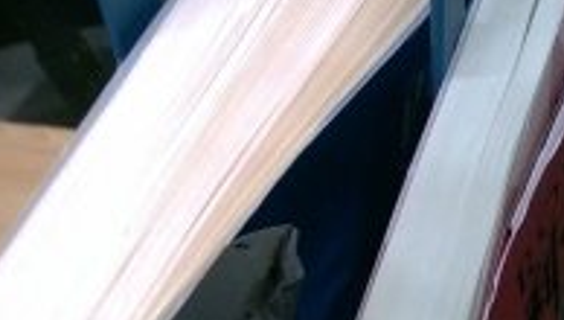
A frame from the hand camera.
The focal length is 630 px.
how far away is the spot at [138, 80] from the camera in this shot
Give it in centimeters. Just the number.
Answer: 15.5
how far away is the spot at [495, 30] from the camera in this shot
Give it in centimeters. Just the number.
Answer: 13.5
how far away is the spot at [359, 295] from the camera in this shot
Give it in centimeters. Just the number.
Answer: 17.3
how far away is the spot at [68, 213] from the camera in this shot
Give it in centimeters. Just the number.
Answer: 12.9
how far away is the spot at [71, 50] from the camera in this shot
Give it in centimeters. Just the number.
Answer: 166.0
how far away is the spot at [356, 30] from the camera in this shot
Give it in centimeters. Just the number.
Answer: 14.6
